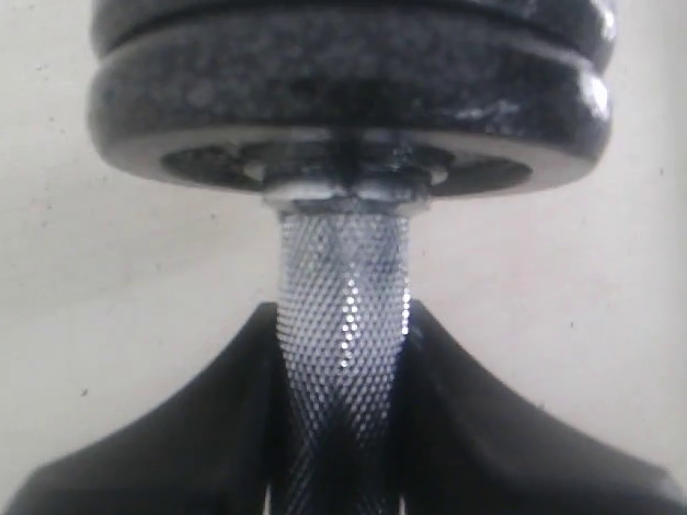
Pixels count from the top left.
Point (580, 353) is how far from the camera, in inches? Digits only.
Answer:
7.4
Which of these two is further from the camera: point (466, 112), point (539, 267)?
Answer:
point (539, 267)
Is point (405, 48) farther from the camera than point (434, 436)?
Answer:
no
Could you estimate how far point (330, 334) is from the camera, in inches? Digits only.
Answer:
3.7
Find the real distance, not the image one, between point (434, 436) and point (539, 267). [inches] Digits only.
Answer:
4.8
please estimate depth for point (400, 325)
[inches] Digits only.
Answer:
3.9
